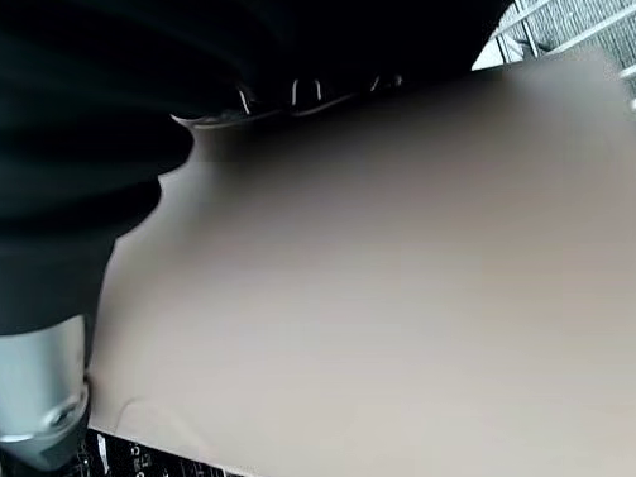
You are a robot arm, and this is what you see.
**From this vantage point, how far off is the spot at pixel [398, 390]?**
Looks like 7 cm.

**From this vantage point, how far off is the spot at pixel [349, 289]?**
Looks like 7 cm.

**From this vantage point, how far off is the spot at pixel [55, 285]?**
Looks like 6 cm.

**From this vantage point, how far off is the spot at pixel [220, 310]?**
Looks like 8 cm.

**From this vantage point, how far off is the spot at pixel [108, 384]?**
Looks like 9 cm.

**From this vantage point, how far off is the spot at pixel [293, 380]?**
Looks like 7 cm.

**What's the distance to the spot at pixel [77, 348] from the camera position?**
It's 8 cm away.

